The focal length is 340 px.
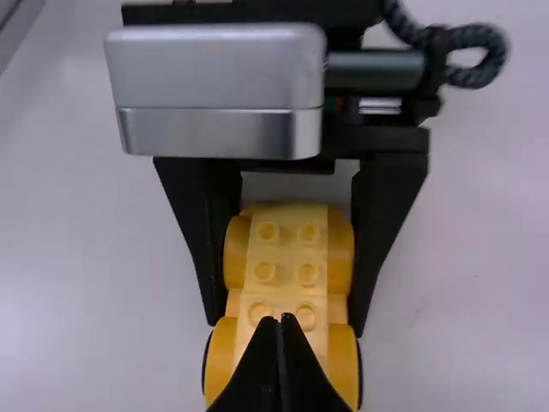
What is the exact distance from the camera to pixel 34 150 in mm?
222

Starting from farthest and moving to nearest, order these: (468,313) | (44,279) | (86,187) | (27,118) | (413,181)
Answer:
1. (27,118)
2. (86,187)
3. (44,279)
4. (468,313)
5. (413,181)

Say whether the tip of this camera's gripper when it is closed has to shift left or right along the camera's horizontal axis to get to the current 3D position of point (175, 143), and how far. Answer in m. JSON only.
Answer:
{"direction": "left", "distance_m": 0.026}

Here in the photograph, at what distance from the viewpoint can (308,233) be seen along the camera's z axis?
135 millimetres

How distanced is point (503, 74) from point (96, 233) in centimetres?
28.1

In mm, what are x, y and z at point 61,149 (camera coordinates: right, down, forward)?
(-142, -40, 221)

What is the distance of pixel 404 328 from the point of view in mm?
154

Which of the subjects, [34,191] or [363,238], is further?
[34,191]

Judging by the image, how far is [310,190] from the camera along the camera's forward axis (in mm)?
194

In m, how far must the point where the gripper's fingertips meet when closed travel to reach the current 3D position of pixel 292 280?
0.034

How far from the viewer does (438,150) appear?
20.1 centimetres

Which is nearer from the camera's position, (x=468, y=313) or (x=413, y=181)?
(x=413, y=181)

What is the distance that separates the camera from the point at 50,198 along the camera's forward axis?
0.202m

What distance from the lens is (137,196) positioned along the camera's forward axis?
0.651 feet

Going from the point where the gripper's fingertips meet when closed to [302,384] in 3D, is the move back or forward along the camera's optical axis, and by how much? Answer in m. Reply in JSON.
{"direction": "back", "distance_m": 0.037}

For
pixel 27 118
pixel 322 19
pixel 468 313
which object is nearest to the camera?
pixel 322 19

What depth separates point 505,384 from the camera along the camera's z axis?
5.53 inches

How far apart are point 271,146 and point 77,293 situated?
146 millimetres

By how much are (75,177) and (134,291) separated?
0.090 metres

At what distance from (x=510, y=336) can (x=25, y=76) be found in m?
0.358

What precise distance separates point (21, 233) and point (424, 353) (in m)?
0.222

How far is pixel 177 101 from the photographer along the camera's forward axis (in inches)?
3.22

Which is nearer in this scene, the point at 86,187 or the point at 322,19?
the point at 322,19

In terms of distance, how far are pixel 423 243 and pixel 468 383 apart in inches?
2.56

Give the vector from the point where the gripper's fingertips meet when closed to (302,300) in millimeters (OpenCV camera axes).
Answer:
(9, -1, 29)

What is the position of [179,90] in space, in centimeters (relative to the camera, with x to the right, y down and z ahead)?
(-2.3, -2.9, 8.1)

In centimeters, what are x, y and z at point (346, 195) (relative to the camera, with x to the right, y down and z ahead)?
(4.0, -0.8, 19.1)
